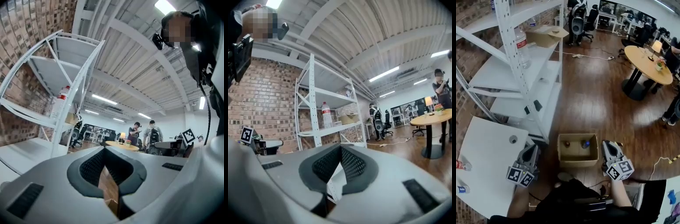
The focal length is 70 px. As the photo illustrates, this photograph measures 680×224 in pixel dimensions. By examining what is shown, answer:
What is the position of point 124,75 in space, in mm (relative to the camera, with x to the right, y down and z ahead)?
(443, -1300, 2148)

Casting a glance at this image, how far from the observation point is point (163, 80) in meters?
1.95

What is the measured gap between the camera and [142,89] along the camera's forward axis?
263.9 centimetres

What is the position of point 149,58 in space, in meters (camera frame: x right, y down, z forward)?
(0.862, -1.166, 1.122)

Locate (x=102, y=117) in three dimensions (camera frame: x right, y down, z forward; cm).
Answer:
(-70.4, 43.5, 516.3)

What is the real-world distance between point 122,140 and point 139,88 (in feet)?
7.16

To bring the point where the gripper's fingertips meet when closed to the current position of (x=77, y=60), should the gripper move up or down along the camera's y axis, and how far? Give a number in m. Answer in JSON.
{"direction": "up", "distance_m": 0.792}

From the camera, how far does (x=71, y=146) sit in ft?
7.70

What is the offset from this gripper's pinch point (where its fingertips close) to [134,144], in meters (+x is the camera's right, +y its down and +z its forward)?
(0.822, 1.095, 2.093)

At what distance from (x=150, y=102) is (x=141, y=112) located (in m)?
1.64

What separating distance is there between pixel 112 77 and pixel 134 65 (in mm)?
883

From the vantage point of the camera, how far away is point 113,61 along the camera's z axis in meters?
1.70

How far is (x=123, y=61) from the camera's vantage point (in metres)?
1.67

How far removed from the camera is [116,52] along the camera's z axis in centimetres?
142.5

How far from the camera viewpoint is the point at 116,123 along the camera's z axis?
5.46 metres

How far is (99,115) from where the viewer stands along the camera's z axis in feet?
16.70

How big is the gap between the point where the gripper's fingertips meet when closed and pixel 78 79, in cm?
38.9

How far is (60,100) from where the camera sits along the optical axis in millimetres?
445

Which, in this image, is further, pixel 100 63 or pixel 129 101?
pixel 129 101

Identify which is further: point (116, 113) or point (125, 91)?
point (116, 113)

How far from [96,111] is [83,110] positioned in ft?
3.32

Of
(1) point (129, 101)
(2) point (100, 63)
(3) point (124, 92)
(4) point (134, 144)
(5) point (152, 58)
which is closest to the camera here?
(5) point (152, 58)

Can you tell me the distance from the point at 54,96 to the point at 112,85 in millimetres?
2300

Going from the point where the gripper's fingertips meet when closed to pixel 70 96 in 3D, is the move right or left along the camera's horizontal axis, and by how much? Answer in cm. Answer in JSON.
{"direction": "left", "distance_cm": 21.4}

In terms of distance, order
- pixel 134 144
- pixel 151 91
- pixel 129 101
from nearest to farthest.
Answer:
pixel 134 144 < pixel 151 91 < pixel 129 101

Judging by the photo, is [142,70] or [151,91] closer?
[142,70]

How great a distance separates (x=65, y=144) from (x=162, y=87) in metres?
4.73
